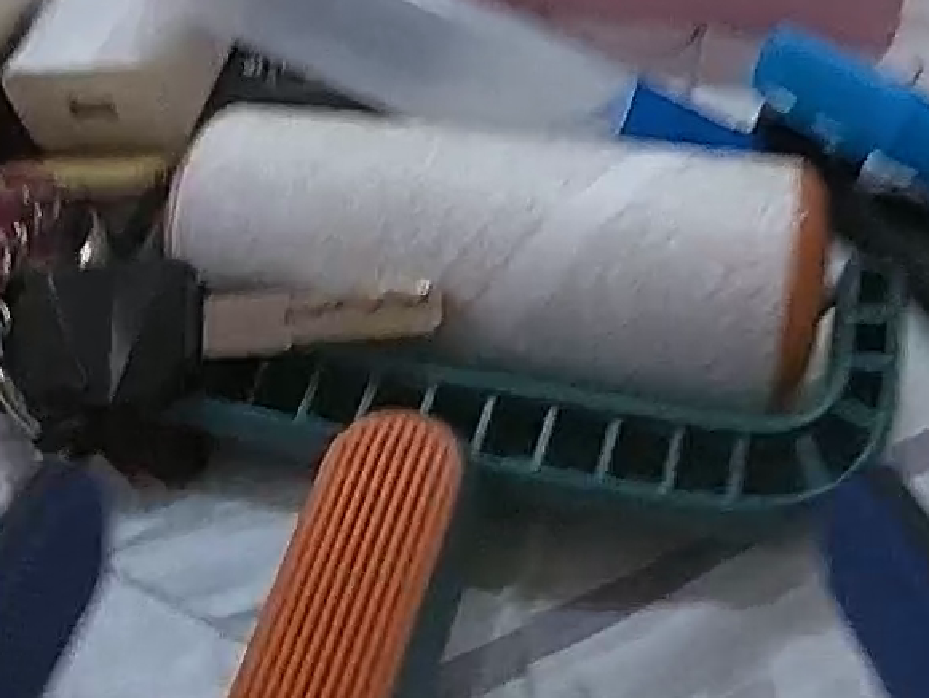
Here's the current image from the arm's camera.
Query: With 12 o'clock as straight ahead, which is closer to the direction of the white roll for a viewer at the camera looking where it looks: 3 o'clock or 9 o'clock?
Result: 3 o'clock
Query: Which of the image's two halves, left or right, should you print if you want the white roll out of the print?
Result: left
